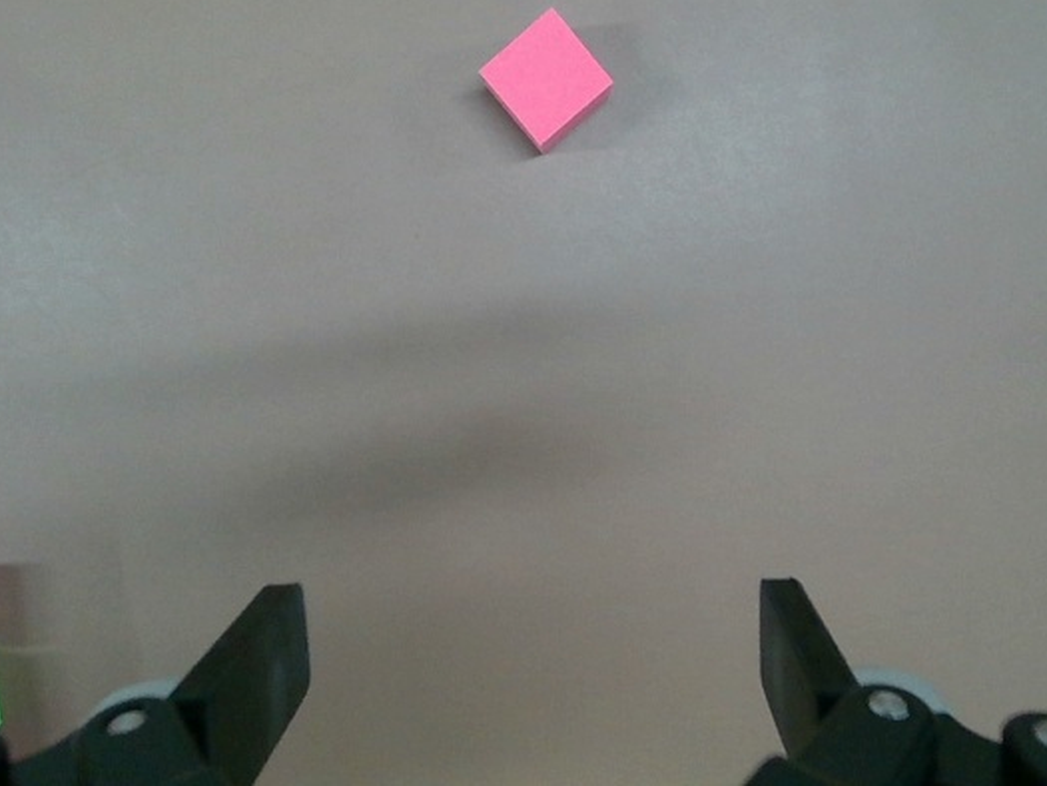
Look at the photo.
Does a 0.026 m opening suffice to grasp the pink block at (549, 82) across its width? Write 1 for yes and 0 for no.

0

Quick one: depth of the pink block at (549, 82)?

Roughly 47.2 cm.

